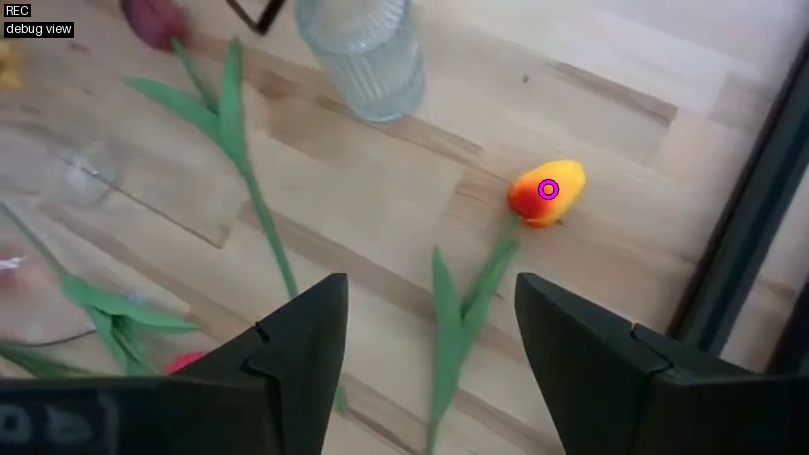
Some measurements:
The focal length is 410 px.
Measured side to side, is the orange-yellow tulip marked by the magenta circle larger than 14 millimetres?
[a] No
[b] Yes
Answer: b
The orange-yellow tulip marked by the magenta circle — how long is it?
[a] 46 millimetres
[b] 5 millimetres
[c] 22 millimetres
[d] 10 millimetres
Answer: a
